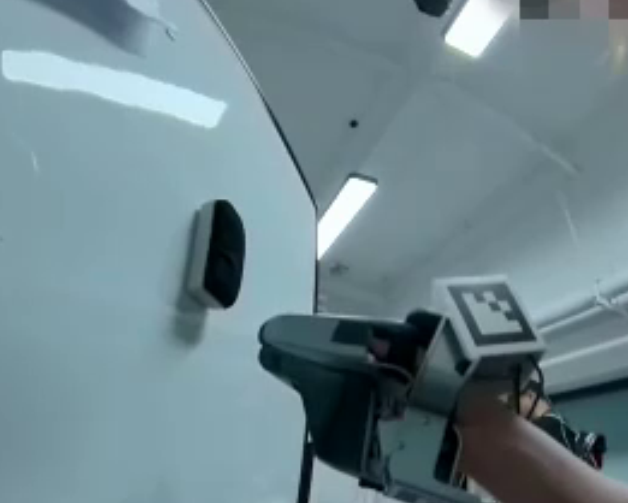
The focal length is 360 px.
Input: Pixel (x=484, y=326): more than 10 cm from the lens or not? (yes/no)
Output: yes
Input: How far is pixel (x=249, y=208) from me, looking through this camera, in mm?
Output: 546 mm
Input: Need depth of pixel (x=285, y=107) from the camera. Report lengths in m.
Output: 2.829 m
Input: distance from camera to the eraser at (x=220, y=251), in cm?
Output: 36.4 cm
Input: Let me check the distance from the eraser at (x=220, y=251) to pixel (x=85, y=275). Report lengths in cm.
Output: 15.6 cm
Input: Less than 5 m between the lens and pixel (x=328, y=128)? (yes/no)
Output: yes
